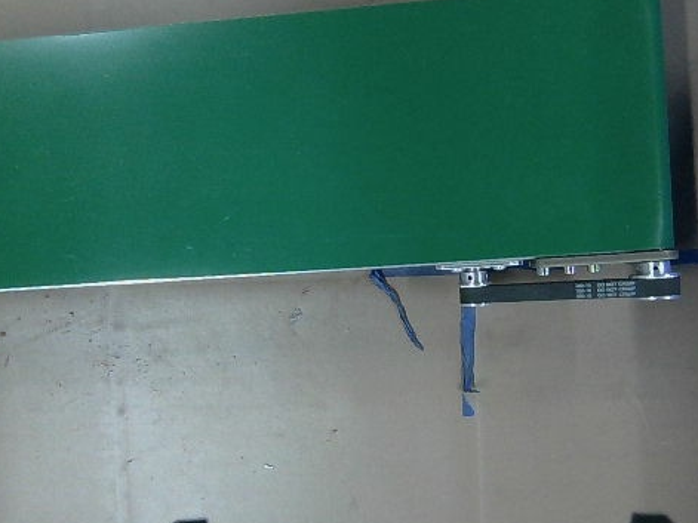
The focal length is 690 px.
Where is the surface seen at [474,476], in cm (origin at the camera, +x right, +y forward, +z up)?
(8.6, 46.2, -14.6)

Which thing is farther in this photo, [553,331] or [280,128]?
[553,331]

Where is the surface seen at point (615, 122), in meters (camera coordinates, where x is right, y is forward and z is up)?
(0.149, 0.385, 0.078)

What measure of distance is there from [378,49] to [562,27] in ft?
0.34

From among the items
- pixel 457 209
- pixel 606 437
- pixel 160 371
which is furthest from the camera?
pixel 160 371

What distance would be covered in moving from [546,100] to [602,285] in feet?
0.36

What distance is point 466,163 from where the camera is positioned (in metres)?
0.39

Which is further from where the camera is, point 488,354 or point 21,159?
point 488,354

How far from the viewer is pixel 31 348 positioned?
493 mm

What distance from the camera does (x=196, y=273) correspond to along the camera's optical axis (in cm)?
40.4

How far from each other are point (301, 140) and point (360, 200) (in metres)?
0.05

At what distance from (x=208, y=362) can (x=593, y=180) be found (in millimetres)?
279

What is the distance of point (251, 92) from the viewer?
40.4 centimetres

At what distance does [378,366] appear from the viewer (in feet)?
1.54

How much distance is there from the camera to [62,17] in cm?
49.0

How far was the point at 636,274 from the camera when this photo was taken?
38.3 centimetres

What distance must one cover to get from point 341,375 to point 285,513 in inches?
4.12

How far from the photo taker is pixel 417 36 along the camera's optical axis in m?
0.40

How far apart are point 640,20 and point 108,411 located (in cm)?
42.2

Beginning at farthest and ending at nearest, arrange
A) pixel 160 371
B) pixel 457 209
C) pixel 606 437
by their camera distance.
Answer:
pixel 160 371, pixel 606 437, pixel 457 209

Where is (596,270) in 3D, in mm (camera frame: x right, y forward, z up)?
(139, 385, -5)

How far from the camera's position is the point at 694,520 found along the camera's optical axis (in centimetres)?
44.8

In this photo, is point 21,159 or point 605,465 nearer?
point 21,159
